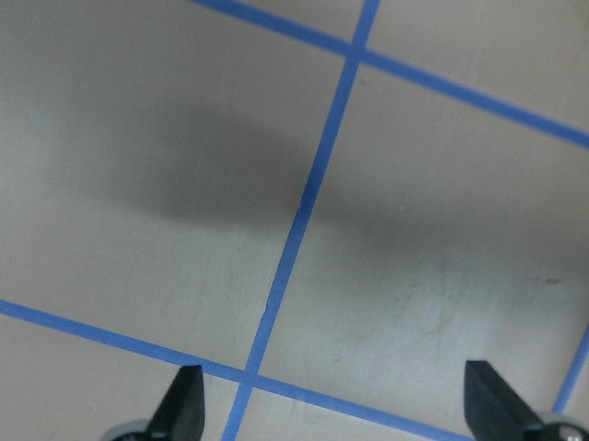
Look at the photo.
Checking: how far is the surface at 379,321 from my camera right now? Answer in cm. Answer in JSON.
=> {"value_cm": 32.5}
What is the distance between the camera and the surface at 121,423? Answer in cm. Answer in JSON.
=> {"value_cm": 32.1}
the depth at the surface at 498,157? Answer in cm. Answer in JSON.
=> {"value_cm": 31.5}
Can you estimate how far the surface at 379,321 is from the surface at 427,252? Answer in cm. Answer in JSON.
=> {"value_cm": 6.4}
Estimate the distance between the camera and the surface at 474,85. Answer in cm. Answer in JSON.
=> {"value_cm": 30.8}
